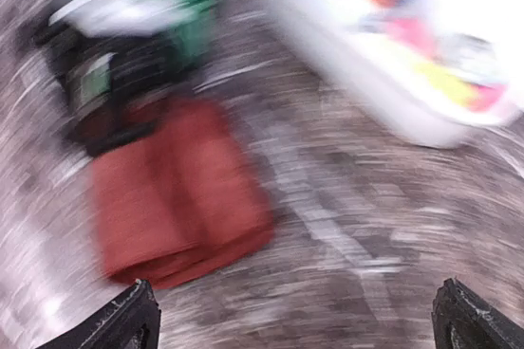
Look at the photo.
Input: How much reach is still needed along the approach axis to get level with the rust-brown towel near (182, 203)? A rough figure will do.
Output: I'd say 12 centimetres.
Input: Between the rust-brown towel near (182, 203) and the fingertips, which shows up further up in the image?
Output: In the image, the rust-brown towel near (182, 203) appears further up.
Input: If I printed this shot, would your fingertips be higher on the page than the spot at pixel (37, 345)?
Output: Yes.
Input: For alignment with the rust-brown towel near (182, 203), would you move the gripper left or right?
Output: From what I can see, left.
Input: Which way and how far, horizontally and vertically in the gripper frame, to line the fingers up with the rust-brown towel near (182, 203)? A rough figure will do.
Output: The gripper should go 8 centimetres left and 5 centimetres down.
